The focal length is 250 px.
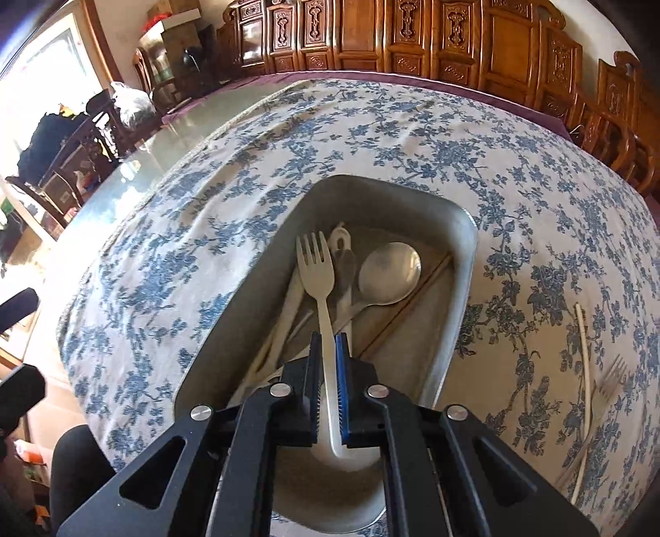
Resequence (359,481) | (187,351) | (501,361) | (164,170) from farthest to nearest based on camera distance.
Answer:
1. (164,170)
2. (187,351)
3. (501,361)
4. (359,481)

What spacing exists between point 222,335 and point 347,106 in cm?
43.7

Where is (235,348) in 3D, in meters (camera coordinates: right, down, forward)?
(-0.060, 0.044, 0.151)

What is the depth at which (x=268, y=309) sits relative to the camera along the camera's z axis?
0.175m

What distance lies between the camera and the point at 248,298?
0.153 metres

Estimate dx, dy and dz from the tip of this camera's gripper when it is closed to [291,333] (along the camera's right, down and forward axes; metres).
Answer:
(-0.028, 0.003, 0.049)

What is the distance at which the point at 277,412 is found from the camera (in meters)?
0.072

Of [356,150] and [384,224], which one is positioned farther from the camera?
[356,150]

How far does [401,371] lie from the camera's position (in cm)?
15.7

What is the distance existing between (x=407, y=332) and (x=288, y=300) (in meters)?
0.088

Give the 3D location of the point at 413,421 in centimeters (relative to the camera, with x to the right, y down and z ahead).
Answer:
(2.6, 4.3, 6.4)

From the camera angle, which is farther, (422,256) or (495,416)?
(422,256)

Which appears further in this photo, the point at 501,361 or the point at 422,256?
the point at 422,256

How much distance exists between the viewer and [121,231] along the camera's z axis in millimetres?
298

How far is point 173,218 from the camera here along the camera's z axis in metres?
0.278

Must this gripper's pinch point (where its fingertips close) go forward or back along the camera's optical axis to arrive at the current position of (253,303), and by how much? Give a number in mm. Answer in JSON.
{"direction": "forward", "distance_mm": 29}

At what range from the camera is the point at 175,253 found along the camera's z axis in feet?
0.794

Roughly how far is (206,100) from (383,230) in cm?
85.0

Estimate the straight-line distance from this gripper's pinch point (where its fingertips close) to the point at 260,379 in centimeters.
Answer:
6.4

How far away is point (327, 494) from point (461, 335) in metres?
0.144

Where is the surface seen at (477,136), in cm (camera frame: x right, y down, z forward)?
(23.3, -22.3, 30.0)

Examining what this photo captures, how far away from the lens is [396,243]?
187 mm

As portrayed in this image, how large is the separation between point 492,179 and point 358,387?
291 millimetres

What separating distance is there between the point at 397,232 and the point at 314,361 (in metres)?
0.142

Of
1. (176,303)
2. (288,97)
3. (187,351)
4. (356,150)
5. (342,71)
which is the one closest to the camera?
(187,351)

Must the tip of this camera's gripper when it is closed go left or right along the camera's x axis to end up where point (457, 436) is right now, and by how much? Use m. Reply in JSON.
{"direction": "right", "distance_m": 0.036}

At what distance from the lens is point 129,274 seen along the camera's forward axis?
24.4 centimetres
